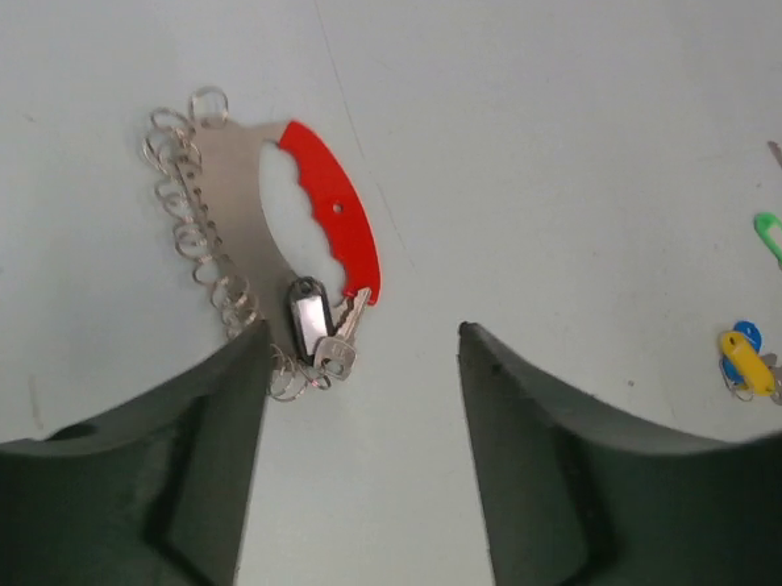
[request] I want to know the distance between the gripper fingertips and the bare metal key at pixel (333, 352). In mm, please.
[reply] 134 mm
